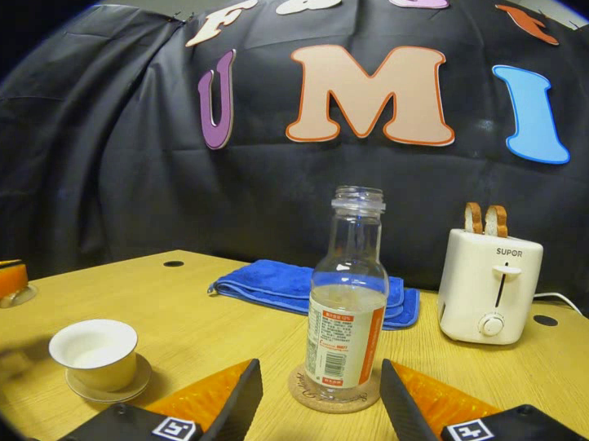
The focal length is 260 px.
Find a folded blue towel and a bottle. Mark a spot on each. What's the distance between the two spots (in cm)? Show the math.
Folded blue towel: pixel (288, 283), depth ≈ 47.7 cm
Bottle: pixel (345, 311), depth ≈ 17.1 cm
Offset across the image ≈ 8.9 cm
Depth offset = 47.7 − 17.1 = 30.6 cm
Total distance = √(offset across the image² + depth offset²) = √(8.9² + 30.6²) = 31.9 cm
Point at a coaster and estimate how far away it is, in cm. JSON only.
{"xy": [303, 390], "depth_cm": 20.3}
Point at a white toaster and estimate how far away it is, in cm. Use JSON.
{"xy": [492, 283], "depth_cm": 27.6}
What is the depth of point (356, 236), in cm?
17.9
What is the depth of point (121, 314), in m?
0.30
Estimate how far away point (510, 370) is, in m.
0.23
